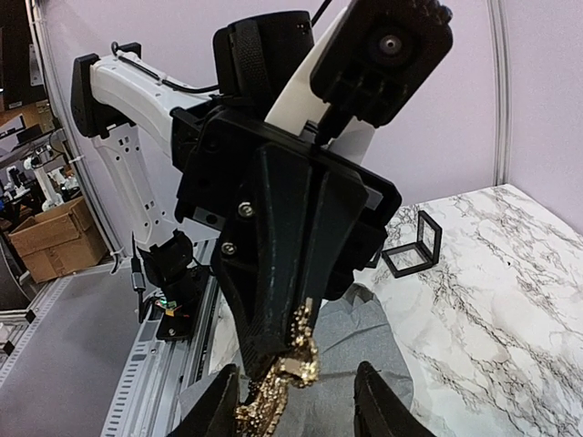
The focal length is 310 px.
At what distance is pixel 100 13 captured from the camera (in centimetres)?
47.3

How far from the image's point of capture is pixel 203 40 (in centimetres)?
53.0

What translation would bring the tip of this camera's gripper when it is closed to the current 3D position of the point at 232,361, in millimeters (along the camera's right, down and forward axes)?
(-84, 146, 298)

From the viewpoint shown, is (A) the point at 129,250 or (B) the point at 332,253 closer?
(B) the point at 332,253

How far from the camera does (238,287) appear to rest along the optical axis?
0.369 feet

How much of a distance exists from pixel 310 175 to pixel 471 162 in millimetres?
726

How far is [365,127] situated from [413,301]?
36.3 centimetres

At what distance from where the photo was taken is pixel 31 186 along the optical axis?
2503 millimetres

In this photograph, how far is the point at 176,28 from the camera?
0.51 m

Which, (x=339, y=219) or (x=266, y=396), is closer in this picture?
(x=266, y=396)

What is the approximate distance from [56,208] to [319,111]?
0.97 meters

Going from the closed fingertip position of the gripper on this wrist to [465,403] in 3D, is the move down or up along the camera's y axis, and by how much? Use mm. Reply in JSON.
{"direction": "down", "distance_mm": 155}

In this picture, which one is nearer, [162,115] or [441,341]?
[162,115]

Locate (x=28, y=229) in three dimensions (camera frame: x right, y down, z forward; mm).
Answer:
(-730, 35, 642)

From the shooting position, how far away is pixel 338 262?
14.7cm

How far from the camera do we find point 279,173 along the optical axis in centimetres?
10.8

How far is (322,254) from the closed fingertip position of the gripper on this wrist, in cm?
4.2

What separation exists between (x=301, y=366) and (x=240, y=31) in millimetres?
183

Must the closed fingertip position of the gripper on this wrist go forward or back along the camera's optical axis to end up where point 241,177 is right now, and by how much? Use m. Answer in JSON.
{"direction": "forward", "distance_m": 0.037}

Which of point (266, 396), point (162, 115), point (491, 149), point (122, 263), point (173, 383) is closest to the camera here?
point (266, 396)

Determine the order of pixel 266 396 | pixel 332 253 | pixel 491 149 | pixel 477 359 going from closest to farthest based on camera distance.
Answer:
pixel 266 396 < pixel 332 253 < pixel 477 359 < pixel 491 149

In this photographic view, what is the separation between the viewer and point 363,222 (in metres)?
0.14

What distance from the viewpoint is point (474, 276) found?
17.06 inches

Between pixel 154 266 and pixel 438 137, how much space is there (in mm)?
642

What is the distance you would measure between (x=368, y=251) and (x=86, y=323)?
25.31 inches

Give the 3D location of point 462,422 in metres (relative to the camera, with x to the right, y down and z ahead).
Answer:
(0.181, 0.220, 0.248)

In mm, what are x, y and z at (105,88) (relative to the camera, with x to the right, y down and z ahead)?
(-217, -149, 293)
